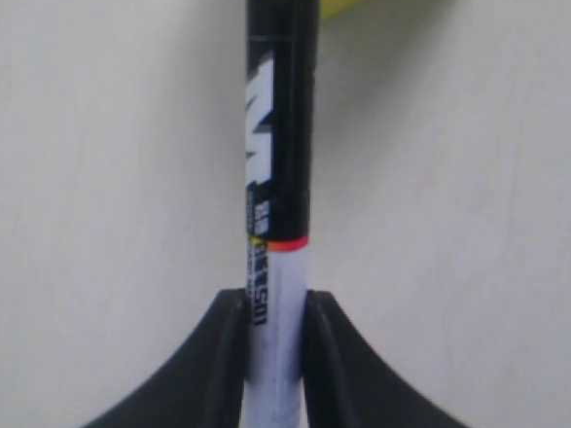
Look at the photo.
**Find the depth of the marker seen at (x=276, y=182).**
94 mm

**Along the viewing direction, how far away is the point at (x=180, y=377)?**
78 mm

**So how far away from us is the point at (x=2, y=391) in this picture?**
213 mm

**Give me the depth of the point at (x=497, y=103).**
151 mm

**which is deeper the point at (x=430, y=386) or the point at (x=318, y=312)**
the point at (x=430, y=386)

**please estimate depth for the point at (x=257, y=178)**
96 mm

**If I'm looking through this camera, how far away is the point at (x=151, y=330)?**
191 mm

